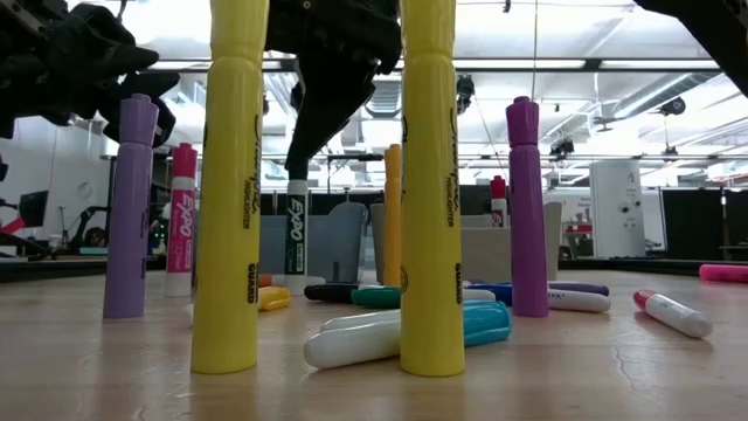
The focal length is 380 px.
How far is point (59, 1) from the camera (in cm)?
40.2
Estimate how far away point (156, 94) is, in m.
0.352
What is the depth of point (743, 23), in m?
0.348
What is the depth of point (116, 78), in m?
0.397
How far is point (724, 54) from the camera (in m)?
0.375
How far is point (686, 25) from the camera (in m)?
0.384
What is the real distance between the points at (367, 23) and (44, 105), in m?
0.328
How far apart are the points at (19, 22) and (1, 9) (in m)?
0.012
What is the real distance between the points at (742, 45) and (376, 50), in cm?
36.6
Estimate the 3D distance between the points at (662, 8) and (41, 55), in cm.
58.1
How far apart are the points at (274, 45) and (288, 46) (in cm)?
1.2
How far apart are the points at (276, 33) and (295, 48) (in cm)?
2.6
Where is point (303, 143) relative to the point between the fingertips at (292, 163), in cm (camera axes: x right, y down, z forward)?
1.2, -1.3, -2.0
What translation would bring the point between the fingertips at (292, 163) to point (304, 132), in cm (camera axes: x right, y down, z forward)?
1.3, -2.1, -2.1
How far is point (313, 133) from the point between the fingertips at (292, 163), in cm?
3.5
